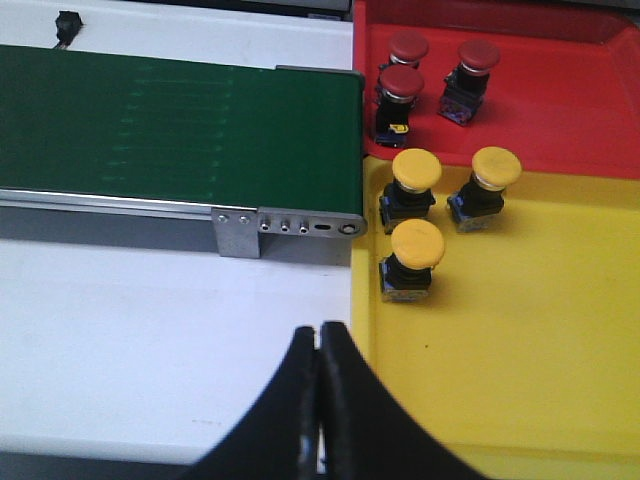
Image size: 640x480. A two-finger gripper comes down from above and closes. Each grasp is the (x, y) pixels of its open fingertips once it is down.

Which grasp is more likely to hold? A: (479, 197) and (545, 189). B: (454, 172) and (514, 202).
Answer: B

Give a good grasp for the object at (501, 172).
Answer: [[451, 191], [518, 184]]

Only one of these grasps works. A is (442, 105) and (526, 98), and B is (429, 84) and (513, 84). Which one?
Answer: B

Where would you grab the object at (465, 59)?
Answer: [[439, 70], [499, 88]]

